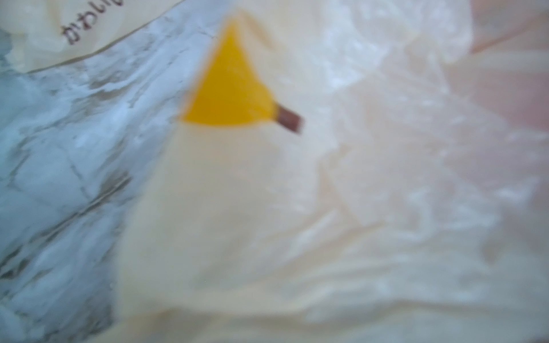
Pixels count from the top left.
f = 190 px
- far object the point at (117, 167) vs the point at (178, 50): the point at (178, 50)
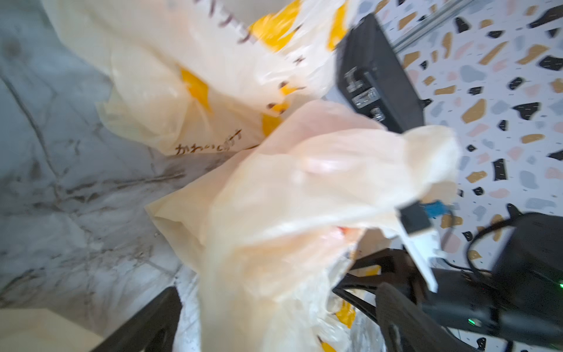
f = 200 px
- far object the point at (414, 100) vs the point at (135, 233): the point at (414, 100)
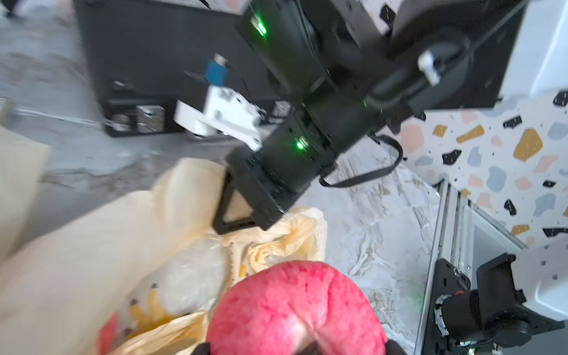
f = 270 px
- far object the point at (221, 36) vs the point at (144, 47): the point at (221, 36)
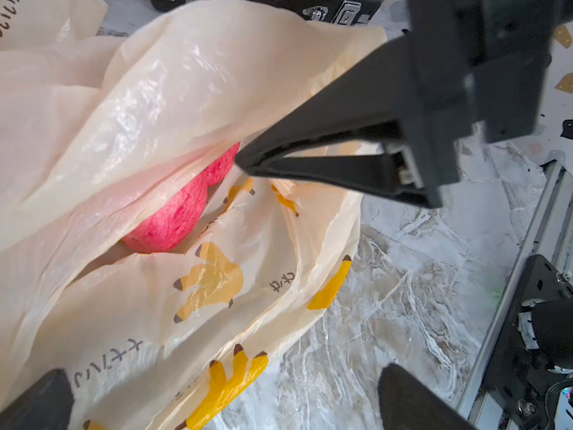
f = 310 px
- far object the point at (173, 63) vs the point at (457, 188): the point at (457, 188)
